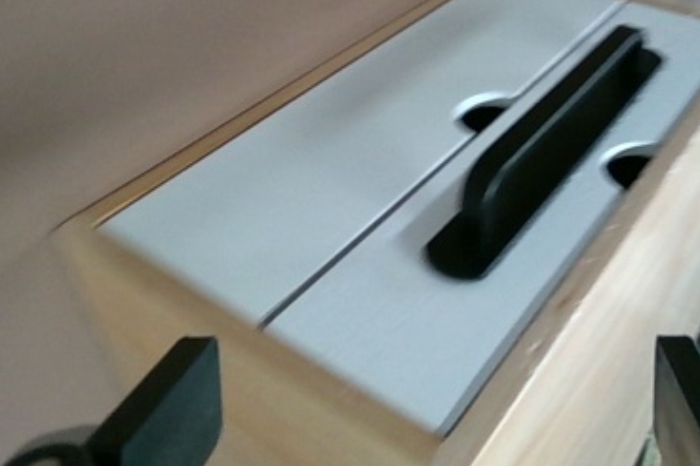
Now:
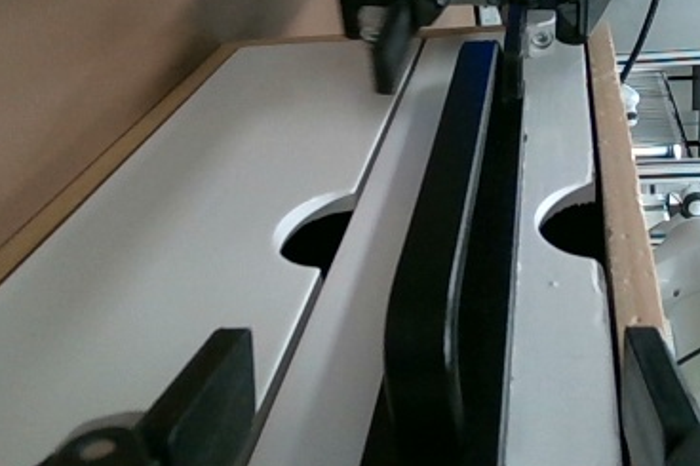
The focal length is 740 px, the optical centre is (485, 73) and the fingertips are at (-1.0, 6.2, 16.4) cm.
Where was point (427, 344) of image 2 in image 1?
[481, 185]
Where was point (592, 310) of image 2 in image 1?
[599, 210]
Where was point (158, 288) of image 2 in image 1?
[388, 115]
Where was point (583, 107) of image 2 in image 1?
[687, 93]
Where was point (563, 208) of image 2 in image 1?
[632, 155]
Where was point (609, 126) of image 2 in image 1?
[697, 111]
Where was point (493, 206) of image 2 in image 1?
[581, 136]
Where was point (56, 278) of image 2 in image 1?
[340, 91]
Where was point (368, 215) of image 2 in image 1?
[514, 114]
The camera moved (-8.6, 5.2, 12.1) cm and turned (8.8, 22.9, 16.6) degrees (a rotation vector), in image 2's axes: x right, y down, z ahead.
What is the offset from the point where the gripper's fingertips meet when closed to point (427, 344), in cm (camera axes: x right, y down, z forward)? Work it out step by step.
Match in image 1: (481, 185)
Lens distortion: small
Without the rotation = (481, 185) rotated by (-8.8, -22.9, -16.6) degrees = (221, 361)
Shift in x = 221 - 427 = -206 px
Pixels from centre = 221 - 485 = -264 px
Depth = (focal length * move right - pixels from centre * move ahead) / shift = (740 * (-8.6) - (-264) * 12.1) / (-206) = (-6364 - (-3194.4)) / (-206) = -3169.6 / (-206) = 15.4 cm
Right of the camera = (x - centre x) * depth / focal length = (427 - 485) * 15.4 / 740 = -1.2 cm
Down from the camera = (y - centre y) * depth / focal length = (344 - 73) * 15.4 / 740 = 5.6 cm
From the fingertips = (right, down, depth) - fingertips = (-1.2, 5.6, 15.4) - (-1.0, 6.2, 16.4) = (-0.2, -0.6, -1.0) cm
Between the fingers? yes
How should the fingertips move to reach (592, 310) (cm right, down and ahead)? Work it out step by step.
Match in image 1: (599, 210)
Lens distortion: small
Without the rotation = (599, 210) rotated by (-8.8, -22.9, -16.6) degrees = (355, 337)
Shift in x = 355 - 592 = -237 px
Pixels from centre = 355 - 485 = -130 px
Depth = (focal length * move right - pixels from centre * move ahead) / shift = (740 * (-8.6) - (-130) * 12.1) / (-237) = (-6364 - (-1573)) / (-237) = -4791 / (-237) = 20.2 cm
Right of the camera = (x - centre x) * depth / focal length = (592 - 485) * 20.2 / 740 = 2.9 cm
Down from the camera = (y - centre y) * depth / focal length = (310 - 73) * 20.2 / 740 = 6.5 cm
From the fingertips = (right, down, depth) - fingertips = (2.9, 6.5, 20.2) - (-1.0, 6.2, 16.4) = (3.9, 0.3, 3.8) cm
Between the fingers? no
